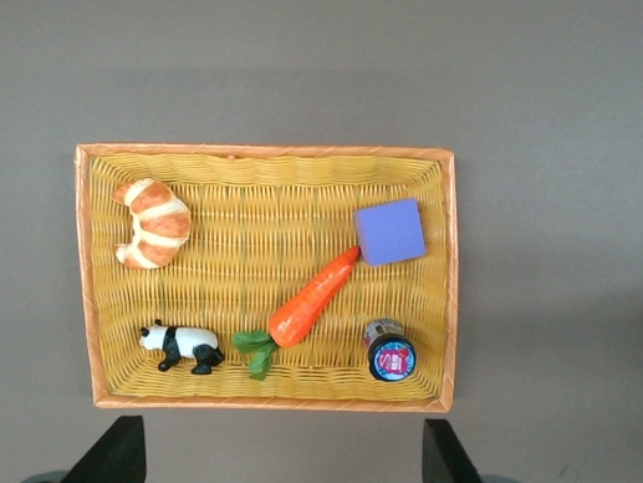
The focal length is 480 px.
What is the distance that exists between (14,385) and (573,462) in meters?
0.704

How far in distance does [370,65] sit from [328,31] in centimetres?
6.0

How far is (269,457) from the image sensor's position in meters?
0.586

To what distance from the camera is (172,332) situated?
544mm

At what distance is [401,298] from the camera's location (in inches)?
22.42

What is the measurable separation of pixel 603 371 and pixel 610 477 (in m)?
0.139

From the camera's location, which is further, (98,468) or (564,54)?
(564,54)

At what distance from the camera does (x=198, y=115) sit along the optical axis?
0.559m

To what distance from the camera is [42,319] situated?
1.866ft

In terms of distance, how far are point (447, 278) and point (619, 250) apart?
0.778 ft

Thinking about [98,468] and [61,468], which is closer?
[98,468]

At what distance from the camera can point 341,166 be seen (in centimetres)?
52.4

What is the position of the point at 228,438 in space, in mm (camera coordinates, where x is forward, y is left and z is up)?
(583, 116, -245)

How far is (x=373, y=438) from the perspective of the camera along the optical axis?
0.588 m

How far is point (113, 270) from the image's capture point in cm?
53.9

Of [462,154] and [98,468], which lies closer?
[98,468]

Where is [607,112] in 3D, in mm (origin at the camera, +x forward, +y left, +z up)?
(570, -333, 149)

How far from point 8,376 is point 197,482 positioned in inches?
10.48

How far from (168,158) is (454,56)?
1.119ft

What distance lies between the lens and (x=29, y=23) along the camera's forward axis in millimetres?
548

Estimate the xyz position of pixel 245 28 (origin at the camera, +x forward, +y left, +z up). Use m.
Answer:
(0.554, 0.086, 0.241)
